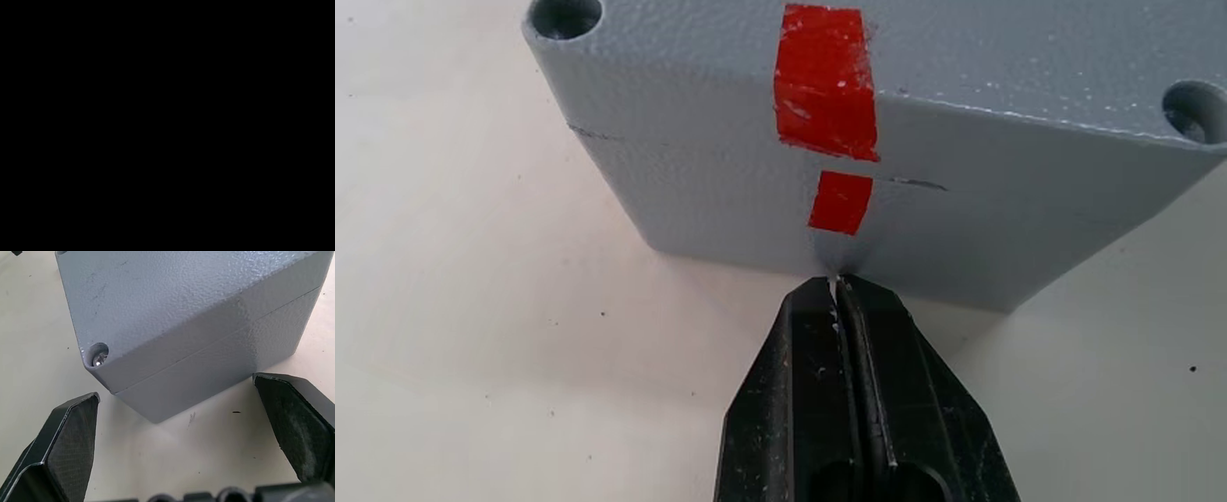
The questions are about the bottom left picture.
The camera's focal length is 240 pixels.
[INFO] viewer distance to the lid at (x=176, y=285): 7.2 cm
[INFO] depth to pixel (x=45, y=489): 6.0 cm
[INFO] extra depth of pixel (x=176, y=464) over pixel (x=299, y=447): 3.3 cm
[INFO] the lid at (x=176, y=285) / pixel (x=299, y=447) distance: 6.3 cm
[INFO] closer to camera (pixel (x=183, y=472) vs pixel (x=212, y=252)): Pixel (x=212, y=252)
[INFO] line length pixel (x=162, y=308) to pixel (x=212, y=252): 2.5 cm
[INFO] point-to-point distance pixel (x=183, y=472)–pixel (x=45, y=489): 6.1 cm
